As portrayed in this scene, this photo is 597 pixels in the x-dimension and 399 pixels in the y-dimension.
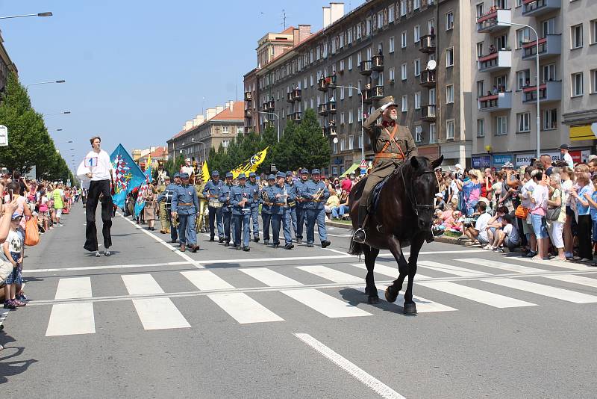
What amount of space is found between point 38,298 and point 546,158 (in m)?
11.5

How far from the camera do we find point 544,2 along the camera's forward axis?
43.8 metres

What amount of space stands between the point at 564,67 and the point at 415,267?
123 ft

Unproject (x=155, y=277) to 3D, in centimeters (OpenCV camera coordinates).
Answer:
(-249, 136, 1340)

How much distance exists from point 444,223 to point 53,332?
51.2ft

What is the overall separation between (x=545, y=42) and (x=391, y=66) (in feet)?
73.1

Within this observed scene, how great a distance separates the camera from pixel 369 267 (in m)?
10.4

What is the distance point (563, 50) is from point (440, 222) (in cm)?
2505

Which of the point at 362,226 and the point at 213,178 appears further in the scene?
the point at 213,178

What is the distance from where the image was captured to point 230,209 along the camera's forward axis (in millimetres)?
21078

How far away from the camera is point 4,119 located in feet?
192

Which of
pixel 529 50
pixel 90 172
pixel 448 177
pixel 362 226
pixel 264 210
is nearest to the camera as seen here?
pixel 362 226

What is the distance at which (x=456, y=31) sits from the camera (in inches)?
2103

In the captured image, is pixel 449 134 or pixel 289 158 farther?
pixel 289 158

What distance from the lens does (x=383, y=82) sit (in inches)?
2657

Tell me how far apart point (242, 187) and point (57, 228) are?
15563mm

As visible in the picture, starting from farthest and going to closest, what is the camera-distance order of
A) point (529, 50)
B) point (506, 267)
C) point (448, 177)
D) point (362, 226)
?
point (529, 50), point (448, 177), point (506, 267), point (362, 226)

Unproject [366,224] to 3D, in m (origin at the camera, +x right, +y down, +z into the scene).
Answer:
(0.91, 0.33, 10.20)

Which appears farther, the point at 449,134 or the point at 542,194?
the point at 449,134

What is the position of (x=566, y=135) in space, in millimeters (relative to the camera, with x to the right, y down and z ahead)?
(15161, -3606, 43406)

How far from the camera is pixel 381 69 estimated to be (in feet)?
221

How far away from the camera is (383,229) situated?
31.8ft

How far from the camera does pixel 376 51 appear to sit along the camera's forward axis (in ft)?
223
